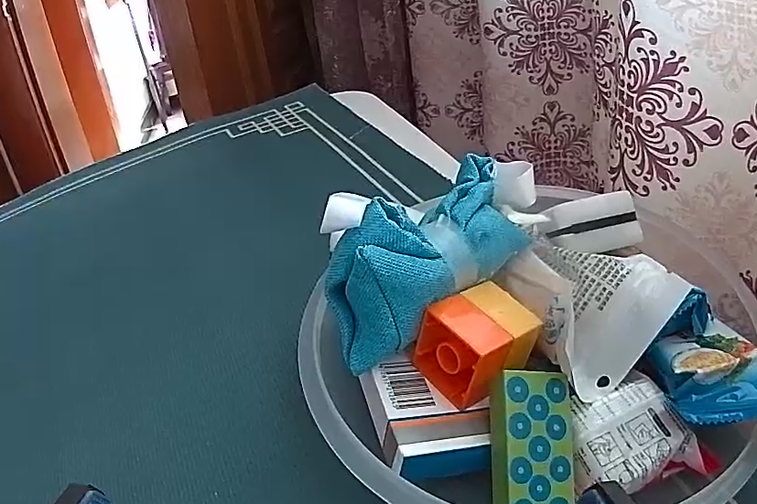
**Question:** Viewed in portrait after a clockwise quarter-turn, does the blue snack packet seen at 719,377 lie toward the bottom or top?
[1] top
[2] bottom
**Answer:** 2

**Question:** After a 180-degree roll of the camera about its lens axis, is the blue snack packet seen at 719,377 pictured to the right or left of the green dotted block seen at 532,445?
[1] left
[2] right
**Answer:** 1

